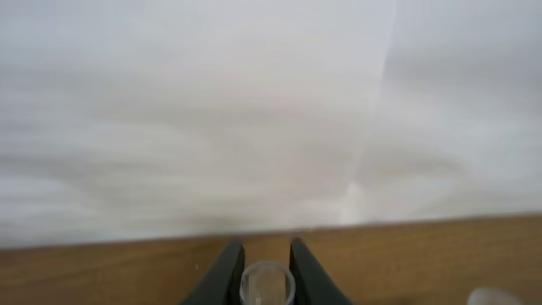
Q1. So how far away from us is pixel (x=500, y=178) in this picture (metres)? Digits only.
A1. 0.291

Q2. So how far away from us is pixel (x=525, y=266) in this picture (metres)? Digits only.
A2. 0.259

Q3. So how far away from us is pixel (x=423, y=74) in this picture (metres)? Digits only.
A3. 0.218

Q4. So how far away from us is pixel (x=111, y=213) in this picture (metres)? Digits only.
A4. 0.269

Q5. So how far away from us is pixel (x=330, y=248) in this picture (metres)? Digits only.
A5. 0.276

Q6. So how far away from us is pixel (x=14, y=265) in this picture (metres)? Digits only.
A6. 0.260

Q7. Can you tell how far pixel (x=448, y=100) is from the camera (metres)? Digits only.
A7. 0.233

